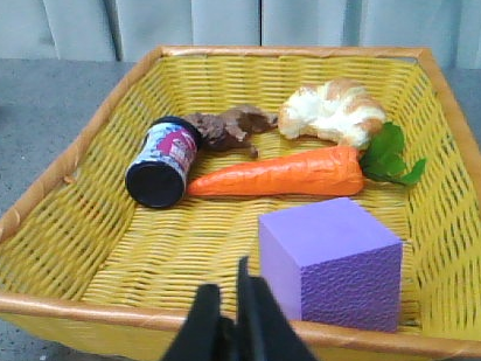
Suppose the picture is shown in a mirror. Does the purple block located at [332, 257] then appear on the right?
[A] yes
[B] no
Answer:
[B] no
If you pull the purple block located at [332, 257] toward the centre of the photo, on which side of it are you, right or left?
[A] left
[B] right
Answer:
[A] left
